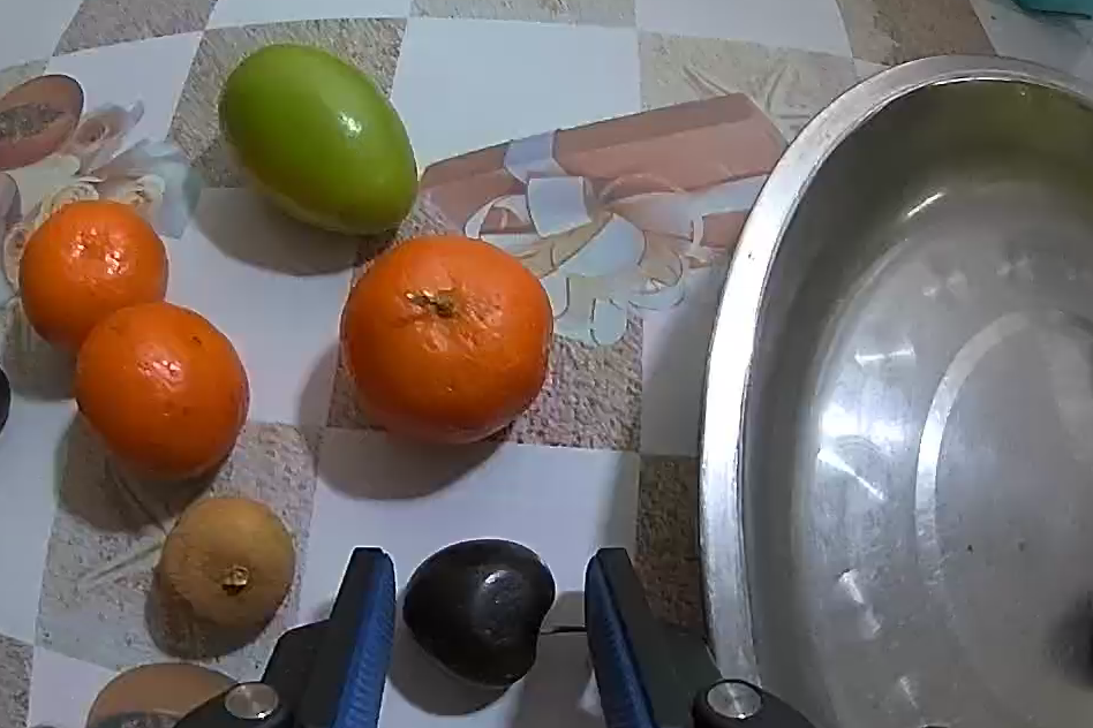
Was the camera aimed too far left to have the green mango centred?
no
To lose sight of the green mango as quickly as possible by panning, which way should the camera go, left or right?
right
